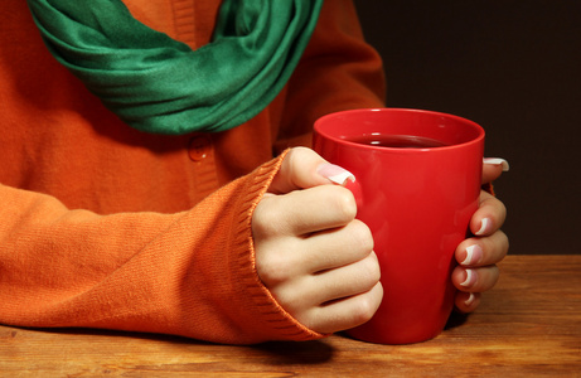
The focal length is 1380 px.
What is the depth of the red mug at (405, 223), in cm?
68.9
